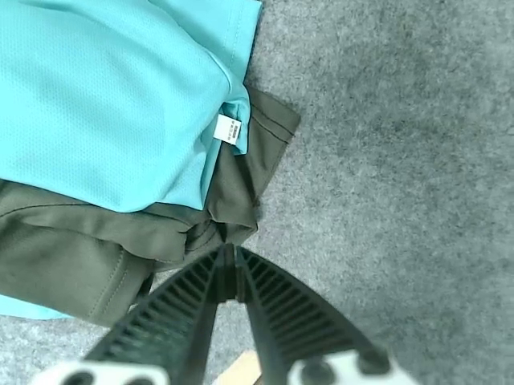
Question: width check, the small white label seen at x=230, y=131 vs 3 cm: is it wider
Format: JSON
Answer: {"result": false}

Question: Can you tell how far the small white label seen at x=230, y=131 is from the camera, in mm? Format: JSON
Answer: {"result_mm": 194}

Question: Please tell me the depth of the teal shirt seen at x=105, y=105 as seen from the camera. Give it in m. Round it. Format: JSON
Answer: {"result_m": 0.17}

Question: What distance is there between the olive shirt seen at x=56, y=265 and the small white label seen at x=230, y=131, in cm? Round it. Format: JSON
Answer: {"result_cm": 11}

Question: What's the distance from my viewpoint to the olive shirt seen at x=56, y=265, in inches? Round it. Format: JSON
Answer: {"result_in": 7}

